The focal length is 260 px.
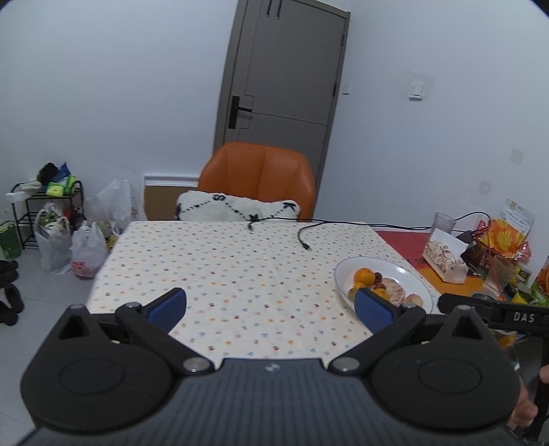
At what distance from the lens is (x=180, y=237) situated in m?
0.57

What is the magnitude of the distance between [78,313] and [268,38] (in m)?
1.96

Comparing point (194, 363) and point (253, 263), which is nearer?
point (194, 363)

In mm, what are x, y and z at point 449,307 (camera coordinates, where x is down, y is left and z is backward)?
(72, -164, -188)

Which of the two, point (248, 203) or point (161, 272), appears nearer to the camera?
point (161, 272)

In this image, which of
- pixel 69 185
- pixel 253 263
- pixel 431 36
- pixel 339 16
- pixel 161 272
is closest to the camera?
pixel 161 272

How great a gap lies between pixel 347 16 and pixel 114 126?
6.524 feet

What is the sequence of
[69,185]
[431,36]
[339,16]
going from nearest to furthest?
1. [431,36]
2. [69,185]
3. [339,16]

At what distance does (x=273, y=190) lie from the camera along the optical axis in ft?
3.51

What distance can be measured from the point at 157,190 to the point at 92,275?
73.2cm

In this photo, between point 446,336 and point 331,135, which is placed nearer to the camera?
point 446,336

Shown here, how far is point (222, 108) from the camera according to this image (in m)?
1.61

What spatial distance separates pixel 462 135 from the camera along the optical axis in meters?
0.84

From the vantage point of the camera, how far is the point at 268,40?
1.46m

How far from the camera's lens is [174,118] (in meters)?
1.56

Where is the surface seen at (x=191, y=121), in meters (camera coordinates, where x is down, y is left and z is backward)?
(-0.750, 0.566, -1.604)

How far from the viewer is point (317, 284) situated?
48.7 centimetres

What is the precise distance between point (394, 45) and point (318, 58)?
646 millimetres

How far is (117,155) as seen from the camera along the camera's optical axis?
1.53m

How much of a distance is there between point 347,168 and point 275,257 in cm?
135.7

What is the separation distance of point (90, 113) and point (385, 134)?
1.97 m

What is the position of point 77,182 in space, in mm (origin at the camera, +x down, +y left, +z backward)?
(-338, 1398, -1411)

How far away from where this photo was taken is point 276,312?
1.313 ft
